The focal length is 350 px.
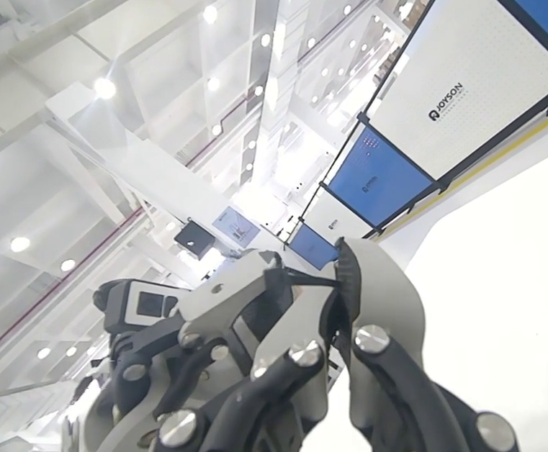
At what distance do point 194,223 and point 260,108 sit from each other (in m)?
3.76

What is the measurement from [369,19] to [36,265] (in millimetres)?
8450

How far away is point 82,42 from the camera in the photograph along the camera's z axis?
5.64 metres

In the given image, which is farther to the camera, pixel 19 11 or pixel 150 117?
pixel 150 117

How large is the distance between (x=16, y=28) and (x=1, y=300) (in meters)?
4.35

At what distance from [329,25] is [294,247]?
554.1 cm

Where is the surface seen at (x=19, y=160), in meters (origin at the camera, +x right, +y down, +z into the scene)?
(-3.606, -0.879, 5.888)

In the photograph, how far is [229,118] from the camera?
793.0 cm

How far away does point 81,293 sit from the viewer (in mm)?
7721

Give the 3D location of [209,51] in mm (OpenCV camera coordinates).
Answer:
(-1020, -3185, 6921)

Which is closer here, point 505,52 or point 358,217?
point 505,52

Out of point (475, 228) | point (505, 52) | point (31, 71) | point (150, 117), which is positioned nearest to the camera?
point (475, 228)

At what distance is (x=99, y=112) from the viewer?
5.55 metres

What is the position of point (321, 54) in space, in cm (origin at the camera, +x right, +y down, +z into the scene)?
(119.8, -369.8, 756.6)

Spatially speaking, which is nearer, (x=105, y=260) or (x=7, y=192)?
(x=7, y=192)

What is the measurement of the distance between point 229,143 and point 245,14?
7.838ft

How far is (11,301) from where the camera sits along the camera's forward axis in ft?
22.66

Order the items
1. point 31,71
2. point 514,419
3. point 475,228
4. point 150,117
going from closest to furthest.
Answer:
1. point 514,419
2. point 475,228
3. point 31,71
4. point 150,117

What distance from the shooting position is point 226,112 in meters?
7.83

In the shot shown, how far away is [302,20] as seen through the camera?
7.40 metres

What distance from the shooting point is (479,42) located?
1972mm

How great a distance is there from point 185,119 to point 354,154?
4.94 m

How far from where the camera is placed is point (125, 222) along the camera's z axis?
760.3 centimetres
